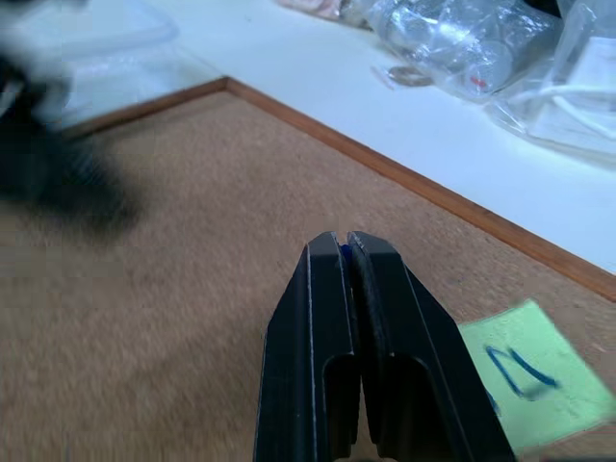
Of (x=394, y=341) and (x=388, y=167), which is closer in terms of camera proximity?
(x=394, y=341)

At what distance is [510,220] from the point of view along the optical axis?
0.784 feet

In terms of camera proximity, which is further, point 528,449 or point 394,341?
point 528,449

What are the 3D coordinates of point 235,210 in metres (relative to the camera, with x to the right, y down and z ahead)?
(-0.039, -0.012, 0.221)

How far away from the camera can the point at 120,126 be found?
28.0cm

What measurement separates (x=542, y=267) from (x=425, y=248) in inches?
2.47

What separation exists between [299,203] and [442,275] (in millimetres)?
90

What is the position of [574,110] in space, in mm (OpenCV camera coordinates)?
(228, -101, 314)

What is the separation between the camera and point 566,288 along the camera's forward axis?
19.2 cm

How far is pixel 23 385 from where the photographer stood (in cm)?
14.2

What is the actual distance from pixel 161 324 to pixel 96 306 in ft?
0.104

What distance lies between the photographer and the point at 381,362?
2.41 inches

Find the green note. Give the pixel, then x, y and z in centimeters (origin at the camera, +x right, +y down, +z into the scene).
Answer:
(535, 371), at (9.9, 6.0, 15.8)

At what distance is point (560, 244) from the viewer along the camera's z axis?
0.222 metres

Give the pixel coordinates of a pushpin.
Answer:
(345,254)

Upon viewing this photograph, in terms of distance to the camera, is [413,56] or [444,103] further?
[413,56]

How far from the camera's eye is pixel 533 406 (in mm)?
148

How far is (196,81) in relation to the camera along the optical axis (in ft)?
1.245

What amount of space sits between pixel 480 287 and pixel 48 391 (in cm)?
19.4
